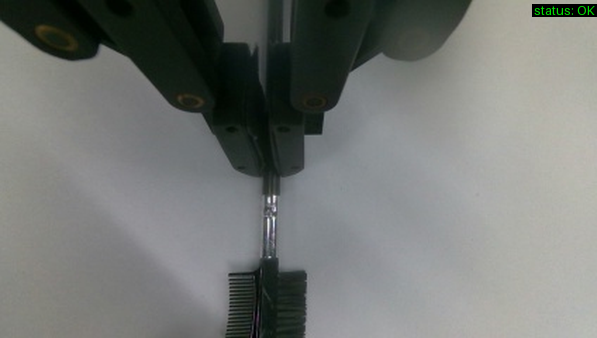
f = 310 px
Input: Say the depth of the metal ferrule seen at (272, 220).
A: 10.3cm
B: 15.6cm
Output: A
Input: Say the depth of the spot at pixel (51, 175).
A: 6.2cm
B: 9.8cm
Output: B
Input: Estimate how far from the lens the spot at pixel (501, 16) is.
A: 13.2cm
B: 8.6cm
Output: A
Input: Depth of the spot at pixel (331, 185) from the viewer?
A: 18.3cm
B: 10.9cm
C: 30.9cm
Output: B
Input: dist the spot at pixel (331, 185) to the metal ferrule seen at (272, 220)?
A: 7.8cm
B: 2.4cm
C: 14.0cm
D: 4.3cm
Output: B
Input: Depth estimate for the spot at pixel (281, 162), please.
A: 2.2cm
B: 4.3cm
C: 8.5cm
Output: C
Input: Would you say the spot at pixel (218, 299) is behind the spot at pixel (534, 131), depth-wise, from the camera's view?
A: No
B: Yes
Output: A
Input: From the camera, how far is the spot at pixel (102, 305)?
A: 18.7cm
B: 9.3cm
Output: B
